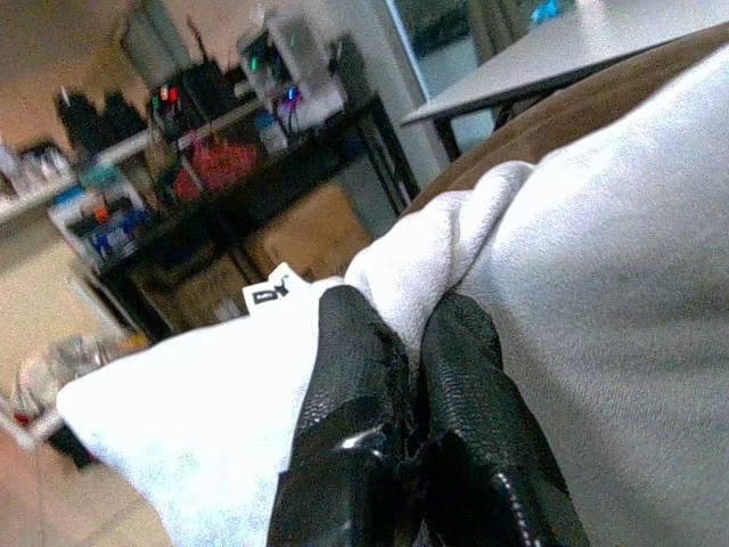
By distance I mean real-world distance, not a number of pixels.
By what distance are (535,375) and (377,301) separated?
3.7 centimetres

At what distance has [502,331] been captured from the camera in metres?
0.095

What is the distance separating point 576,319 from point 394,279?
36mm

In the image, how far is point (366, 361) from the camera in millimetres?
67

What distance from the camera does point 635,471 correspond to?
0.286 feet

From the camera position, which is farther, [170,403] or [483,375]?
[170,403]

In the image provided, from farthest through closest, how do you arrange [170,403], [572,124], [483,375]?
1. [572,124]
2. [170,403]
3. [483,375]

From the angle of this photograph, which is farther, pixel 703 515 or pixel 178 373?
pixel 178 373

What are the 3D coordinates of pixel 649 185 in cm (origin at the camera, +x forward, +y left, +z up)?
(7.8, -4.9, 1.4)

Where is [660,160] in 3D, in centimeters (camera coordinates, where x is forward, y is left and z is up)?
(7.7, -5.1, 1.9)

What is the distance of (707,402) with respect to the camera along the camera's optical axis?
0.082 meters

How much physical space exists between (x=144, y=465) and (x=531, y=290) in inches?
4.37

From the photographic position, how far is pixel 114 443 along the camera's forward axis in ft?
0.431

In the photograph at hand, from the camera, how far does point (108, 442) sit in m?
0.133

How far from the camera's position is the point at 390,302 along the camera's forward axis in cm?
8.6

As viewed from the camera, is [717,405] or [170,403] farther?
[170,403]

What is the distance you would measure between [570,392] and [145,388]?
11.2 cm

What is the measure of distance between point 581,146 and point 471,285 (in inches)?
1.56

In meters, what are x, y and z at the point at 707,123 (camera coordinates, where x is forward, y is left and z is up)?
(0.074, -0.057, 0.024)

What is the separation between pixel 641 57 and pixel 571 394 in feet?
2.220

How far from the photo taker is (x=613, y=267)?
0.081m

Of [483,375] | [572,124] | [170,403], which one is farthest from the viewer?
[572,124]

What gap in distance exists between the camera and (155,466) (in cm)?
12.3
